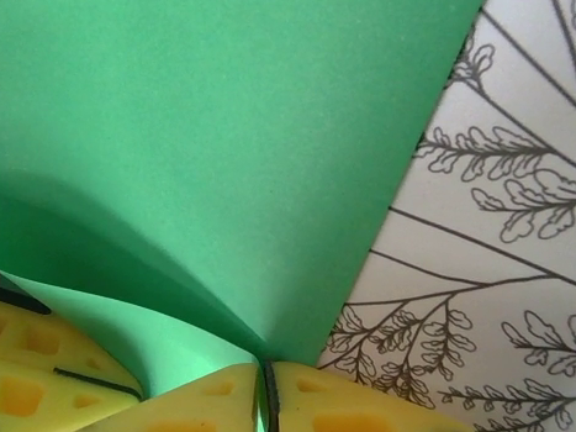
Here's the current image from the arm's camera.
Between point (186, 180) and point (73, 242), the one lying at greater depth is point (73, 242).
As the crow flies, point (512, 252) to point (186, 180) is 5.4 centimeters.
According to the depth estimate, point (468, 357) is 7.4 centimeters from the camera.
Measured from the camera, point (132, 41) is 8.3 centimeters away.
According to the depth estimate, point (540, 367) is 6.9 centimeters from the camera.
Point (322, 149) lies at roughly 7.3 centimeters from the camera.
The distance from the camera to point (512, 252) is 6.5 centimeters.
